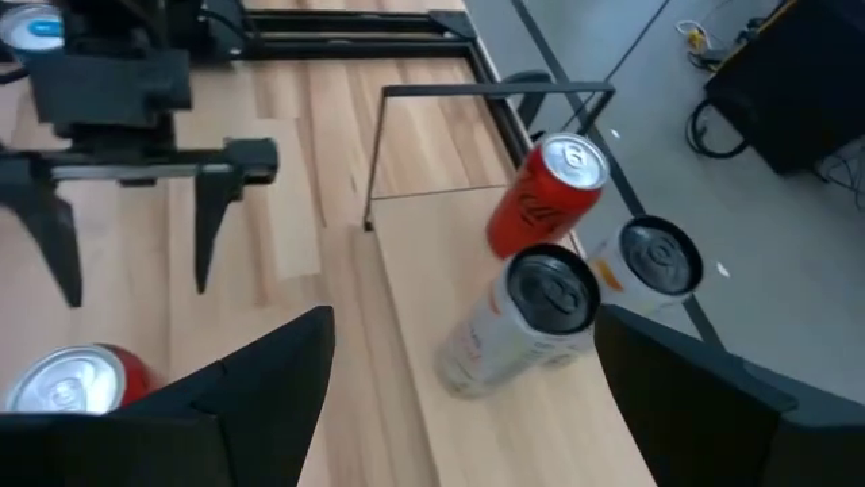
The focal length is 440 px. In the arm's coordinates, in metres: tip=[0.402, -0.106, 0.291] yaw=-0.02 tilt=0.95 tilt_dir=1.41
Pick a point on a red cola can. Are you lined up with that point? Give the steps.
Red cola can: pixel (88, 379)
Spot straight below the gripper: (369, 466)
Error right in the image ≈ -0.164 m
Error up in the image ≈ 0.024 m
Image right, in the arm's axes = (cos(yaw), sin(yaw)) = (cos(-0.02), sin(-0.02)) = (1.000, -0.020)
Image up, in the arm's axes = (-sin(yaw), cos(yaw)) = (0.020, 1.000)
Move = error right × image right + error up × image up = -0.164 × (1.000, -0.020) + 0.024 × (0.020, 1.000) = (-0.164, 0.027) m
Goal = tip + move = (0.402, -0.106) + (-0.164, 0.027) = (0.238, -0.079) m
Length of the move = √((-0.164)² + 0.027²) = 0.166 m
Lined up (within 0.02 m)? 0.166 ≥ 0.02, so no
